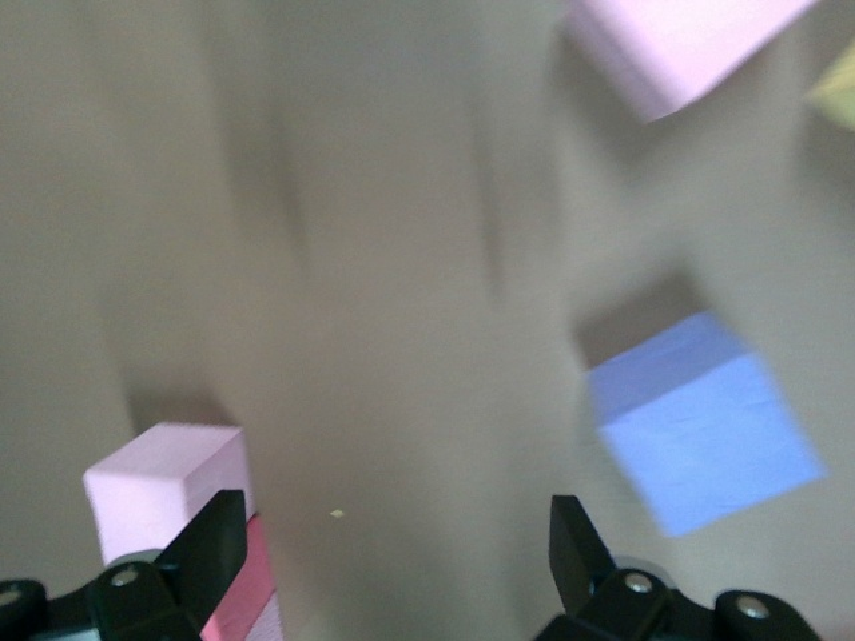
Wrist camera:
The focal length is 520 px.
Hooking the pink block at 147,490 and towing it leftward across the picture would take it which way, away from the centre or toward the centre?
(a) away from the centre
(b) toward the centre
(a) away from the centre
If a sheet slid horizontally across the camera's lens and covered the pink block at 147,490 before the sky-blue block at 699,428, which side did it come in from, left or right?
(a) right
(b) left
(b) left
